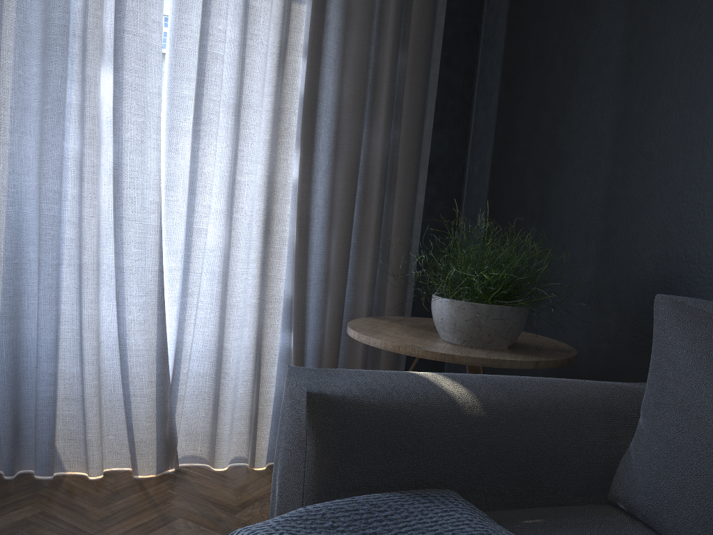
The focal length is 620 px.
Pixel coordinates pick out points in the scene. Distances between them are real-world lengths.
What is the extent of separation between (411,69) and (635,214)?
0.97 m

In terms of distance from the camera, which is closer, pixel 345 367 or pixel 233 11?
pixel 233 11

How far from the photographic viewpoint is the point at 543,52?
203cm

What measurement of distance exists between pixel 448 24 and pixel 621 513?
195 cm

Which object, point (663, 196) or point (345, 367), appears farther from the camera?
point (345, 367)

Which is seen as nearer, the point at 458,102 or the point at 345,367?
the point at 345,367

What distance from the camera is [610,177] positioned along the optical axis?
1670 millimetres

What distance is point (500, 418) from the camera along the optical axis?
3.56 ft

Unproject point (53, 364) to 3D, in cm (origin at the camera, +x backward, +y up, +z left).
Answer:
(-190, -27, 93)

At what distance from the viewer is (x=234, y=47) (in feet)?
6.66

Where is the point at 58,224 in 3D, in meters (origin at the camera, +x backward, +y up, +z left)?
(-1.87, 0.16, 0.91)

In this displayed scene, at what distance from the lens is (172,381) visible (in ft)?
6.68

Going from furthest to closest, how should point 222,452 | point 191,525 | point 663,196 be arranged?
point 222,452 > point 191,525 > point 663,196

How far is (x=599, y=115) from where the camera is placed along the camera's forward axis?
173 cm

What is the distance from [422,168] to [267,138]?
576 mm

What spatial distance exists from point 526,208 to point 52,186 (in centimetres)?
149

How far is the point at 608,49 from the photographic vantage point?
172 centimetres

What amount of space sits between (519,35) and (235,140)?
3.49 feet

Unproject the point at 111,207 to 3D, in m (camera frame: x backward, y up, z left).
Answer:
(-1.95, 0.22, 0.78)

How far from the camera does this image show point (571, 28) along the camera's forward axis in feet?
6.20

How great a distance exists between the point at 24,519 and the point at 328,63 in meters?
1.64

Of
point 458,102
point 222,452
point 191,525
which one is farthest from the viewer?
point 458,102

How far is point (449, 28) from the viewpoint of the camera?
2414 mm
